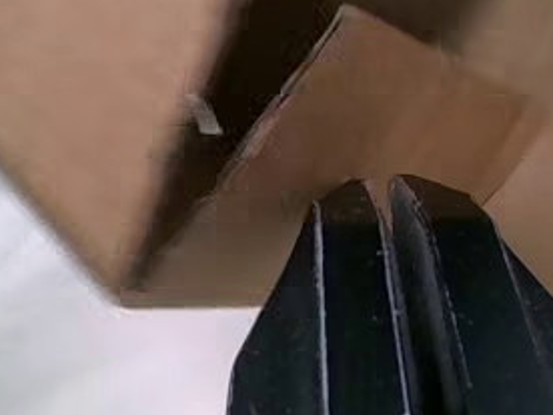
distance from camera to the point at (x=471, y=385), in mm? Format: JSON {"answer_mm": 61}
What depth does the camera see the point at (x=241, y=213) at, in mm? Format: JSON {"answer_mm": 89}
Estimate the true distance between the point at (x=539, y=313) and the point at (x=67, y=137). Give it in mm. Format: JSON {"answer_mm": 56}
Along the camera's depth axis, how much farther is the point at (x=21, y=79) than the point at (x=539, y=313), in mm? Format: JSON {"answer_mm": 29}
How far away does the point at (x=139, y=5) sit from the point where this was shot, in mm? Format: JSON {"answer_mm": 89}
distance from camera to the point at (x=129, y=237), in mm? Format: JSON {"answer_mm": 84}
